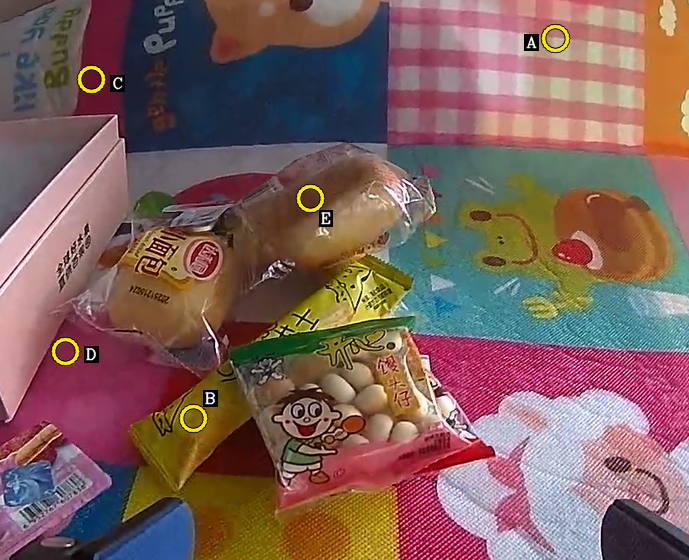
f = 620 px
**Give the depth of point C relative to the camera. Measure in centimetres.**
44.7

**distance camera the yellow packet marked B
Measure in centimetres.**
22.2

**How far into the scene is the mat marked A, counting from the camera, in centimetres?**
42.6

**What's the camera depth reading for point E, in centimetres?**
29.1

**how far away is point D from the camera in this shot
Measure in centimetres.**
27.5

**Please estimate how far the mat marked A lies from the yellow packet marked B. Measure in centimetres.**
37.4

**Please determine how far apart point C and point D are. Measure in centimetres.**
26.5

